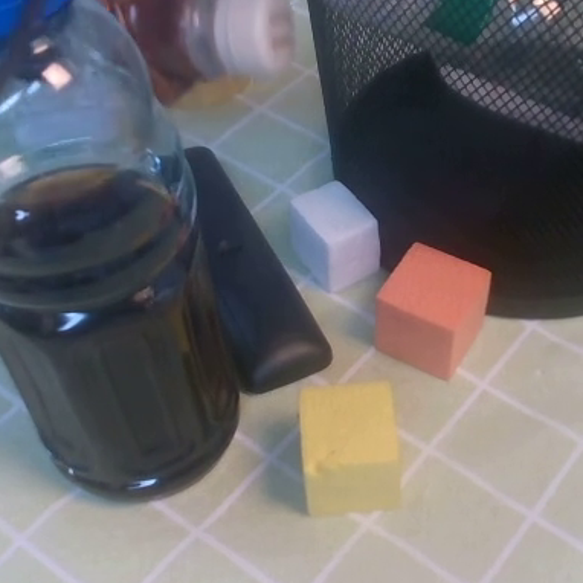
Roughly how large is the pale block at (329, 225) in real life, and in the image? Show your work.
Physical span ≈ 4.4 cm
Endpoints: (312, 190), (357, 281)
Span in pixels = √((357 − 312)² + (281 − 190)²) = 102 px
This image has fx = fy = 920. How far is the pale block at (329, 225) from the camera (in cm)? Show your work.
Depth = focal length × physical span ÷ span in pixels = 920 × 4.4 ÷ 102 = 39.7 cm
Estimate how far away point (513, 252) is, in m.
0.377
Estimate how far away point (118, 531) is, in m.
0.337
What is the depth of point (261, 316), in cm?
37.5
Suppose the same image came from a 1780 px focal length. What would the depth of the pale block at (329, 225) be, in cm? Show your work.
Depth = focal length × physical span ÷ span in pixels = 1780 × 4.4 ÷ 102 = 76.8 cm
